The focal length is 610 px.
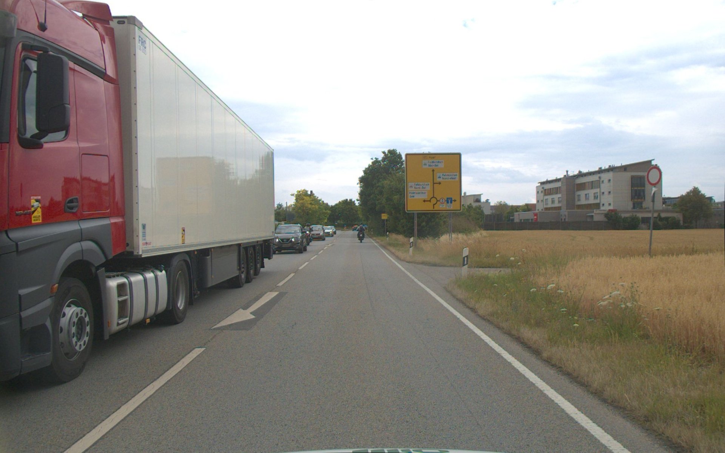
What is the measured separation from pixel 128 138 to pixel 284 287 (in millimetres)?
7881

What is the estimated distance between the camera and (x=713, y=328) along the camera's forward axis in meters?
7.26

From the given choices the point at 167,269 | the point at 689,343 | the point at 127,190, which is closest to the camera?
the point at 689,343

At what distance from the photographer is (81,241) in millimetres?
6121

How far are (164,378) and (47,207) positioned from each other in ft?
6.24

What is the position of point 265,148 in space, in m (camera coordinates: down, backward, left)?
(-2.19, -18.87, 3.19)

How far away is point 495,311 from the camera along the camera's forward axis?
10285mm

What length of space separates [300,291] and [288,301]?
1.67 meters

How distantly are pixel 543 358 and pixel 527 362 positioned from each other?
362 millimetres

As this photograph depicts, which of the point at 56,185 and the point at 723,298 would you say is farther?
the point at 723,298

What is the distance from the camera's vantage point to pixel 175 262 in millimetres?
9845

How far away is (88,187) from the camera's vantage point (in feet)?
20.8

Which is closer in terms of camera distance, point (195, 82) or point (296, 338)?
point (296, 338)

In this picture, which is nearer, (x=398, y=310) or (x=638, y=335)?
(x=638, y=335)

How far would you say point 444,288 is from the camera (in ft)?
49.2

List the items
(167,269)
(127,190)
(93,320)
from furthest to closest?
(167,269)
(127,190)
(93,320)

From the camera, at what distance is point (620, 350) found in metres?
6.88

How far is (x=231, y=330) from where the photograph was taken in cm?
883

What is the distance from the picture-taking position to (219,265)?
1260 centimetres

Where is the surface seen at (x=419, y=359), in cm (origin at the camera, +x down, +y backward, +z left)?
(147, -686, -58)

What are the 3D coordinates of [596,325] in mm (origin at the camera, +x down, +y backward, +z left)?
(1367, -8473, -3169)

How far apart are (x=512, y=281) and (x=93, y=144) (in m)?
9.73

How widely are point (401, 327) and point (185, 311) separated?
3.60m
